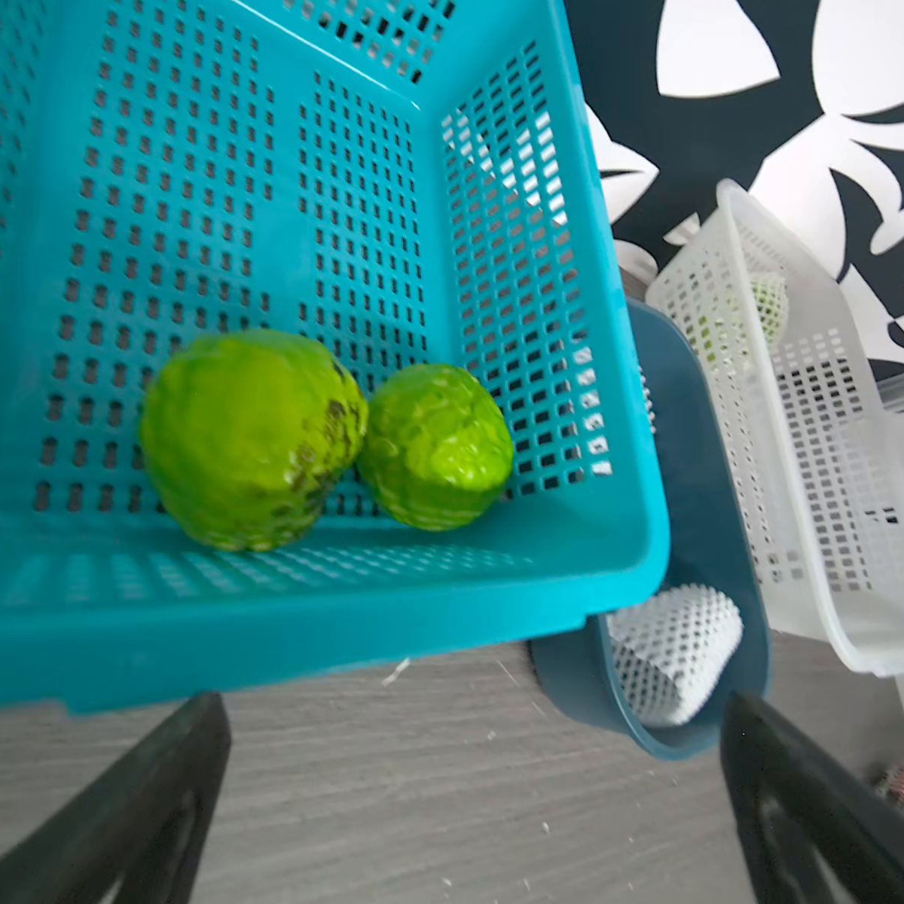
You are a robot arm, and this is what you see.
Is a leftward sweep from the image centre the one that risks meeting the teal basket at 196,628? yes
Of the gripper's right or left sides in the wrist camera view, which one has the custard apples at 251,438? left
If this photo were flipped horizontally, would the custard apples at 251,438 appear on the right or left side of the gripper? right
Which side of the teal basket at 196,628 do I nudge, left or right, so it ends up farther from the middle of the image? right
